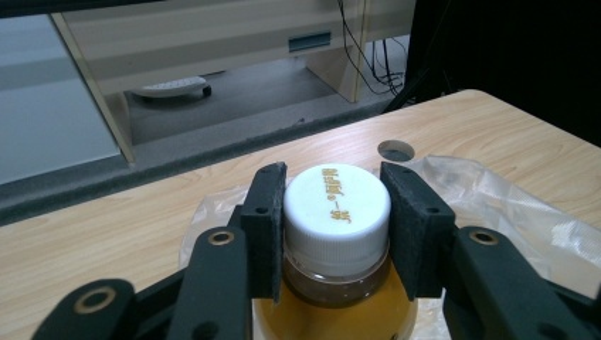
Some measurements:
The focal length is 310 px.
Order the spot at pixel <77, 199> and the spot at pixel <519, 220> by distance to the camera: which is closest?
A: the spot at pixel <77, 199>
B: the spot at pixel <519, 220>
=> B
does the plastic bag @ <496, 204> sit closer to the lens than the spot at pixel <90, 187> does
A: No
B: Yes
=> B
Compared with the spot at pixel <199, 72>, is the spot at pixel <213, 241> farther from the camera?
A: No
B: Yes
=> A
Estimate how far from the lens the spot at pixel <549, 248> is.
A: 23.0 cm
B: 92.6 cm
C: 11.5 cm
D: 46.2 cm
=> A
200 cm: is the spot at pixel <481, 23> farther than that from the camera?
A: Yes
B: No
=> B
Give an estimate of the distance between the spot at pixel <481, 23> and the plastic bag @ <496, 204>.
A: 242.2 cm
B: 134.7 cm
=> B
